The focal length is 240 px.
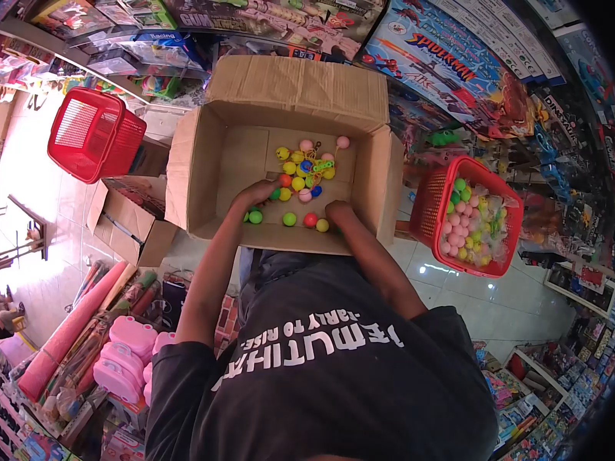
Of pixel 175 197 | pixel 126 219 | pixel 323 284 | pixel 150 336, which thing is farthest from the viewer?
pixel 126 219

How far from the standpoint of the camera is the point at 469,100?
37.4 cm

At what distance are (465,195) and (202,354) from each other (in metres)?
0.75

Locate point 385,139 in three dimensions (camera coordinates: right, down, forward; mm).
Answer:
(172, -195, 469)

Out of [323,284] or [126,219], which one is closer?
[323,284]

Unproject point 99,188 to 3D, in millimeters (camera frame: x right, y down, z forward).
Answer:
(-1046, -217, 840)

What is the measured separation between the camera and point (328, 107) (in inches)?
16.89

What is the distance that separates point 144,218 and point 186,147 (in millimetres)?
711

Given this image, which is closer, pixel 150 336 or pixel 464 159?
pixel 464 159

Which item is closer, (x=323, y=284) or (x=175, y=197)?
(x=323, y=284)

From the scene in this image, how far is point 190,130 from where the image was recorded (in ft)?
1.35

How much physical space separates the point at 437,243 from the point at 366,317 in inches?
14.56

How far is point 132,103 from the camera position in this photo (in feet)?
3.40

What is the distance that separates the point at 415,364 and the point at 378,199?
37.2cm

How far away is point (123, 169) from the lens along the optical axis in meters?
0.64

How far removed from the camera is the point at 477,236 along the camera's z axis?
60.5 cm

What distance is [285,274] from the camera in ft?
1.41

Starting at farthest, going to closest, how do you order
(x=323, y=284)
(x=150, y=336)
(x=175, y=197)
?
(x=150, y=336) → (x=175, y=197) → (x=323, y=284)

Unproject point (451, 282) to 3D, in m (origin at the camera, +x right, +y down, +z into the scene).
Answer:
(1.165, 0.410, 1.621)

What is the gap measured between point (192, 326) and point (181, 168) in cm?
32.4

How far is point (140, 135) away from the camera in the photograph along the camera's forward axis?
63.3 centimetres

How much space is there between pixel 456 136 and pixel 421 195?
0.31 metres

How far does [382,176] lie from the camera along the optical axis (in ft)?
1.59
